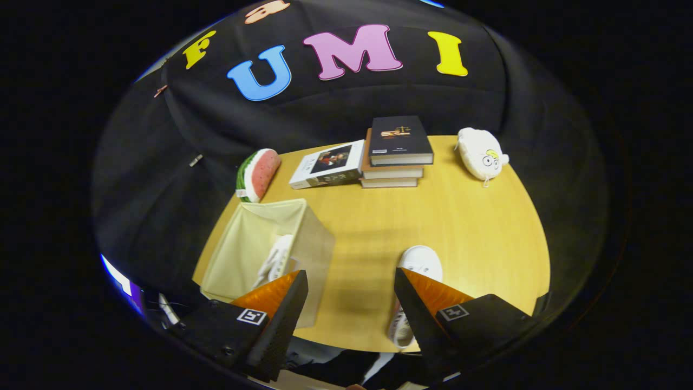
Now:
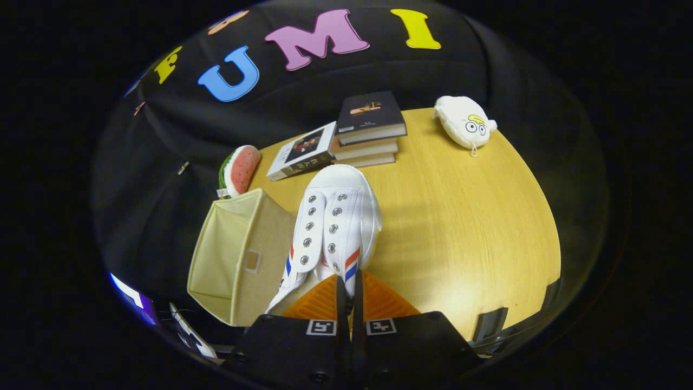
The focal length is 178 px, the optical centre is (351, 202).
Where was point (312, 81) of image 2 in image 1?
[342, 94]
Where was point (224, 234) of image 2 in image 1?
[246, 236]
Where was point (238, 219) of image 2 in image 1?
[262, 223]
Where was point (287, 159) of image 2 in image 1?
[312, 170]
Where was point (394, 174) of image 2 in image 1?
[415, 197]
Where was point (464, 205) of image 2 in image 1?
[474, 229]
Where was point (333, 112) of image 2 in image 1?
[359, 128]
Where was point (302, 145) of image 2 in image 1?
[329, 158]
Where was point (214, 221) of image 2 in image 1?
[238, 222]
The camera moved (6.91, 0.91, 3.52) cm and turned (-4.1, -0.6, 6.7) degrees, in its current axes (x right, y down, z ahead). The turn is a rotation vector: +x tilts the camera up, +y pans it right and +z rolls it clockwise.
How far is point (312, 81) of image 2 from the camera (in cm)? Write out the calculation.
In image 1: (342, 94)
Lens distortion: too large to triangulate
Depth by eye ≈ 55.5 cm
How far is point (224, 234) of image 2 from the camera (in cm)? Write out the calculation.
In image 1: (246, 236)
Lens distortion: too large to triangulate
Depth by eye ≈ 33.7 cm
